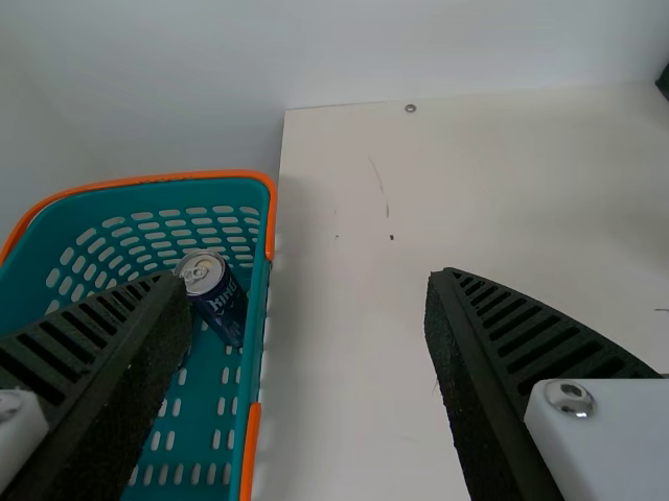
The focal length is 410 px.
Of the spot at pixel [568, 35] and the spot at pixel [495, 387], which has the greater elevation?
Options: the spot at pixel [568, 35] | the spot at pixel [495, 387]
the spot at pixel [495, 387]
